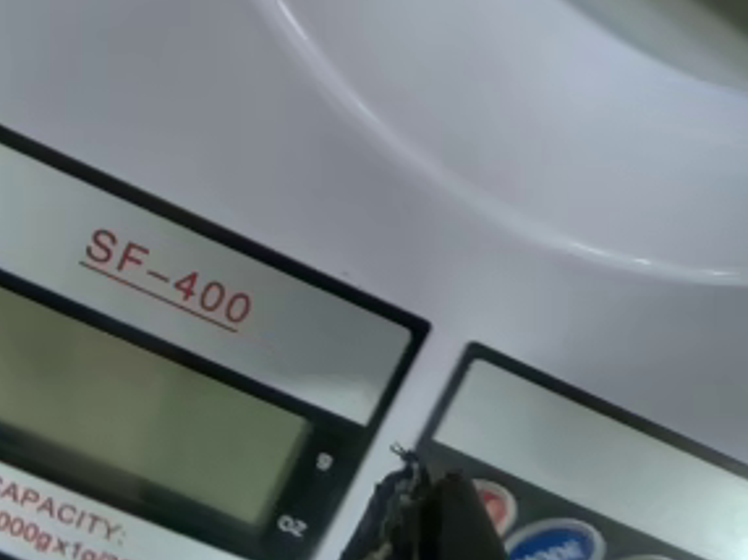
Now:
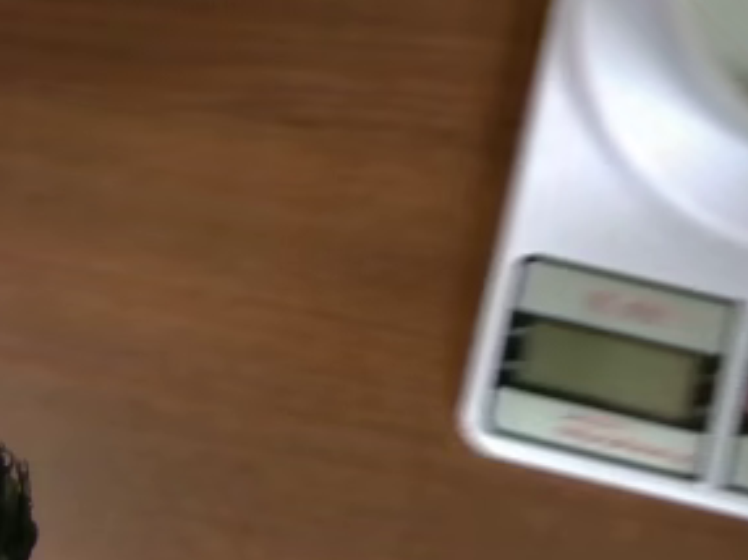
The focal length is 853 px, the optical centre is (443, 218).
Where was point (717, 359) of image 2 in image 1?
[352, 431]
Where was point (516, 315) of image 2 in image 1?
out of view
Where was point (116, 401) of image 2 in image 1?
out of view
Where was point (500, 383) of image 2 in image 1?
out of view
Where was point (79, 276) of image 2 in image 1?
out of view
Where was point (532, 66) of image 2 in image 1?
out of view
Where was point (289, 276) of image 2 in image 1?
out of view
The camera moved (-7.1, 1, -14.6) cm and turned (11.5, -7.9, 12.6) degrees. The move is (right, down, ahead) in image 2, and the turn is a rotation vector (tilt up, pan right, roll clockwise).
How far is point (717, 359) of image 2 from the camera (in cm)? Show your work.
In image 1: (352, 431)
Lens distortion: small
With the camera's turn undone = (352, 431) rotated by (-11.5, 7.9, -12.6) degrees = (539, 627)
Disparity in y = 627 - 359 = 268 px
Pixels from centre = 627 - 218 = 409 px
Depth = (focal length * move down - pixels from centre * move ahead) / disparity = (853 * 1 - 409 * (-14.6)) / 268 = (853 - (-5971.4)) / 268 = 6824.4 / 268 = 25.5 cm
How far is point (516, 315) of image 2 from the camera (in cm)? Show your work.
In image 1: out of view, so can't triangulate
Estimated depth: about 25.9 cm
